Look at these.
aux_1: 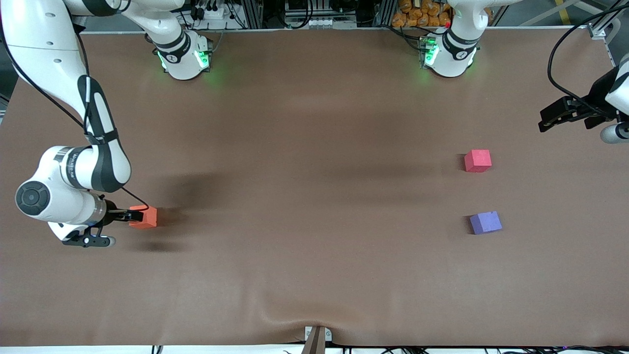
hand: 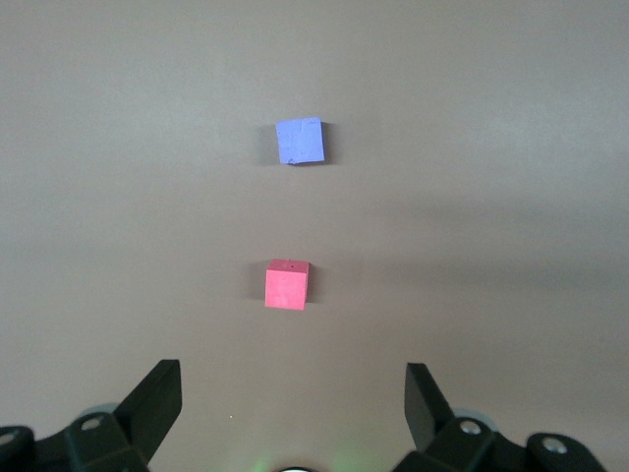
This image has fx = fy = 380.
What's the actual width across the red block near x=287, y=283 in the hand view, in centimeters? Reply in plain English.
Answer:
6.3cm wide.
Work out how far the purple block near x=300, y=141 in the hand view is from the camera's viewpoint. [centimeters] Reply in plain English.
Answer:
Maybe 52.8cm.
